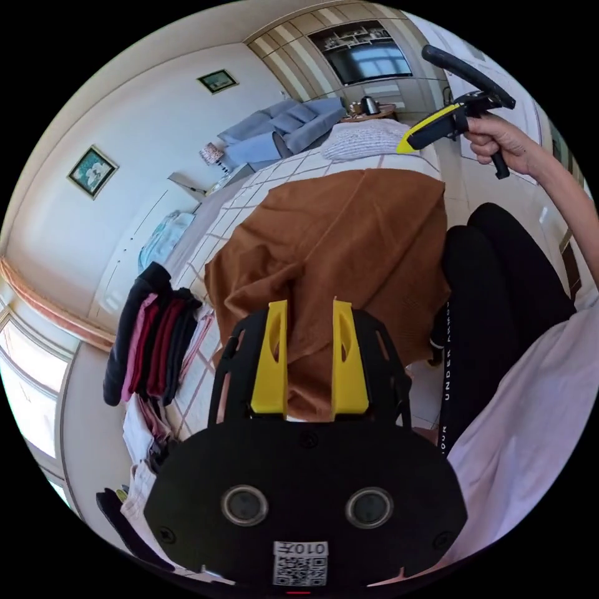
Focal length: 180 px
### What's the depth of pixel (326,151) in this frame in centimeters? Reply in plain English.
50.4 cm.

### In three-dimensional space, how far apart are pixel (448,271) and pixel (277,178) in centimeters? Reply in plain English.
Roughly 87.0 cm in a straight line.

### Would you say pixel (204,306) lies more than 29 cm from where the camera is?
yes

